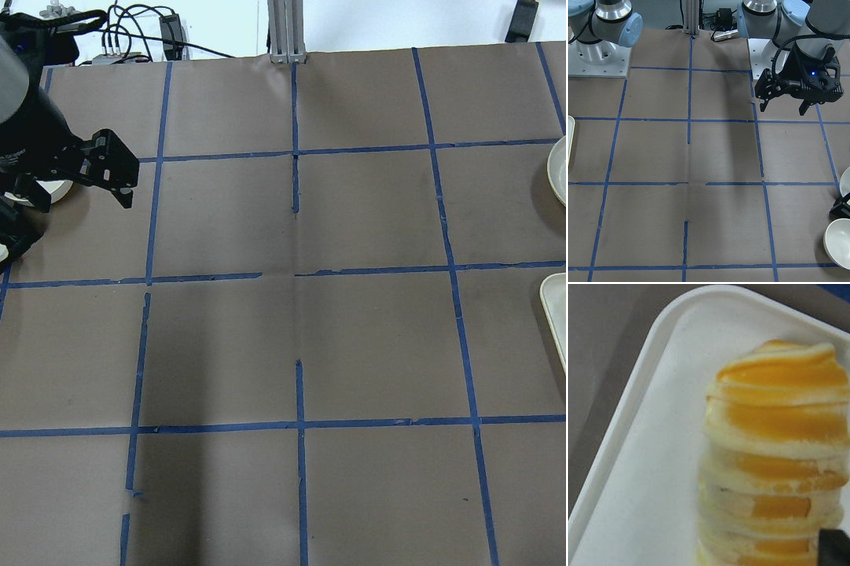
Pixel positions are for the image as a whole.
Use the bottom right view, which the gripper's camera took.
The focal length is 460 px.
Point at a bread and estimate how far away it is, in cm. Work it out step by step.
Position in the image: (778, 464)
Endpoints: (697, 475), (847, 481)
Span in pixels = √((847 − 697)² + (481 − 475)²) = 150 px
True span ≈ 6.4 cm
Distance = focal length × true span ÷ span in pixels = 460 × 6.4 ÷ 150 = 19.6 cm
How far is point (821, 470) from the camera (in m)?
0.193
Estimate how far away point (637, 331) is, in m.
0.224
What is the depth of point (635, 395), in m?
0.223
